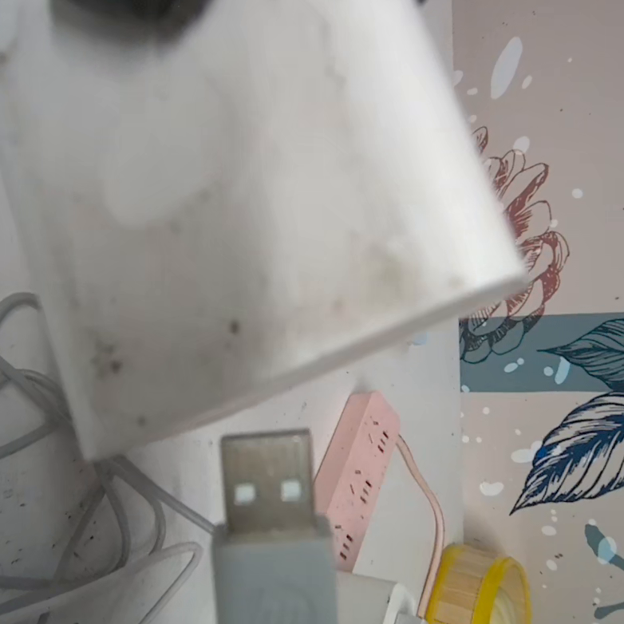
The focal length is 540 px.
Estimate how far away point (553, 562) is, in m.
0.642
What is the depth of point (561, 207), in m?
0.618
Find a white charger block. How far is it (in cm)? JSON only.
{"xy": [371, 598], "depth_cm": 32.8}
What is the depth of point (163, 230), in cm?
6.1
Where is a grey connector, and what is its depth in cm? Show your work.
Location: (275, 572)
Edge pixels: (215, 592), (335, 584)
Size in the image = sqrt((335 - 215)^2 + (592 - 584)^2) = 120 px
Actual size ≈ 1.5 cm
Depth = focal length * actual size / size in the image = 540 * 1.5 / 120 = 6.8 cm
